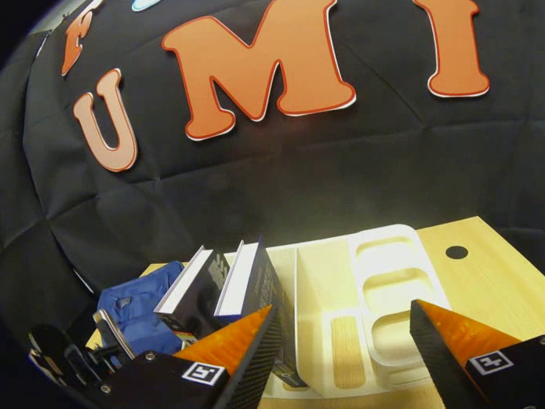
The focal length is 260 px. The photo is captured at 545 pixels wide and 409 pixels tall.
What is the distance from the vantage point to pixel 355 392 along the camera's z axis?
270 mm

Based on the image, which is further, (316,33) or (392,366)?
(316,33)

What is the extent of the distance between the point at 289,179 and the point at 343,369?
45.0cm

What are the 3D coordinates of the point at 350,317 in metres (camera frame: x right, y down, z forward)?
(0.133, 0.240, 0.411)

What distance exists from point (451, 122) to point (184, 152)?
2.023ft

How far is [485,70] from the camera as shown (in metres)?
0.33

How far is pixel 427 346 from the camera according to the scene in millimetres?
92

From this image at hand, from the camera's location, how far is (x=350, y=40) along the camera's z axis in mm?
371

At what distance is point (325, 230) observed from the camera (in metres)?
0.62

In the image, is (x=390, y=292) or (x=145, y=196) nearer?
(x=390, y=292)

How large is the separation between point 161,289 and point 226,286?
1.183ft

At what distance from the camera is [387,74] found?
39.8 cm

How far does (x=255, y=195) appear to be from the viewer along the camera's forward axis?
607 millimetres

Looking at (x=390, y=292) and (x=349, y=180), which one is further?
(x=349, y=180)

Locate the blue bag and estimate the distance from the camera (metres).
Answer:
[140, 308], 0.463 metres

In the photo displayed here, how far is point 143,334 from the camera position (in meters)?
0.40

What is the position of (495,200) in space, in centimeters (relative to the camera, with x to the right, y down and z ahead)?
(58.4, -1.1, 47.6)

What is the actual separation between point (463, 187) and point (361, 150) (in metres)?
0.28
